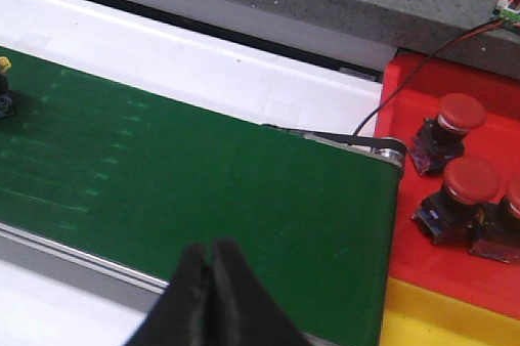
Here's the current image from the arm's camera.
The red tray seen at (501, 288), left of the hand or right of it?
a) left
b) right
b
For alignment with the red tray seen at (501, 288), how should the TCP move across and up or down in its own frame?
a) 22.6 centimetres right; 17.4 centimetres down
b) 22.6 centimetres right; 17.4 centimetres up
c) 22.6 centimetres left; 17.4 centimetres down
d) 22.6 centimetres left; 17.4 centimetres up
a
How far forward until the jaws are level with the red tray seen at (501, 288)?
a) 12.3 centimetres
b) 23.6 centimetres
b
